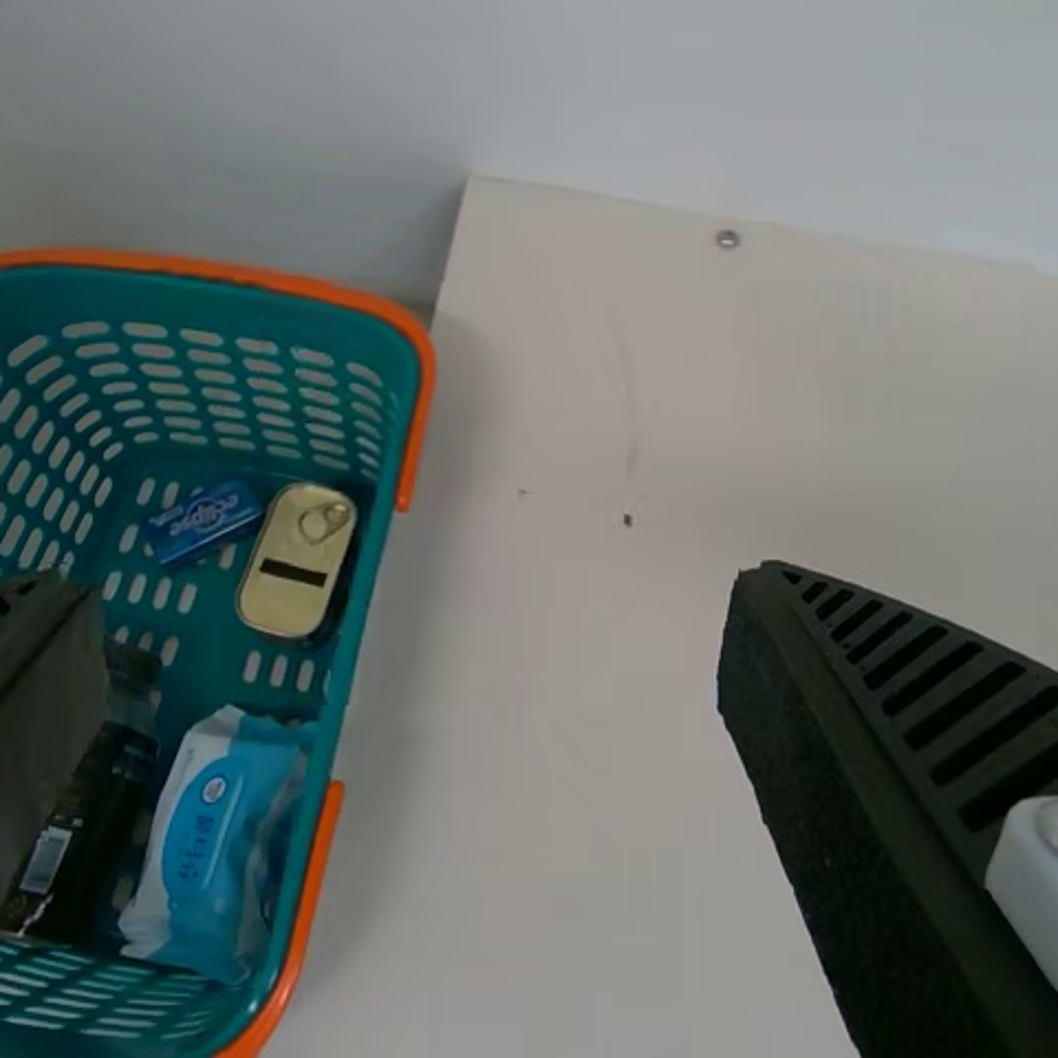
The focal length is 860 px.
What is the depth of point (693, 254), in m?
0.540
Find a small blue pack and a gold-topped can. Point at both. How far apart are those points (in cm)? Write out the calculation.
Small blue pack: pixel (208, 521), depth ≈ 58.1 cm
Gold-topped can: pixel (300, 563), depth ≈ 54.5 cm
Gap in the image plane ≈ 7.5 cm
Depth gap = 58.1 - 54.5 = 3.6 cm
Straight-line distance = sqrt(gap in the image plane^2 + depth gap^2) = sqrt(7.5^2 + 3.6^2) = 8.3 cm
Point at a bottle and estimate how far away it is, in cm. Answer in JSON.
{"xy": [89, 825], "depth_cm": 47.2}
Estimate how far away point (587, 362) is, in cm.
50.5
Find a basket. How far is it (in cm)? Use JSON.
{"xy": [344, 644], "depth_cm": 36.8}
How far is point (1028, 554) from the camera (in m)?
0.465
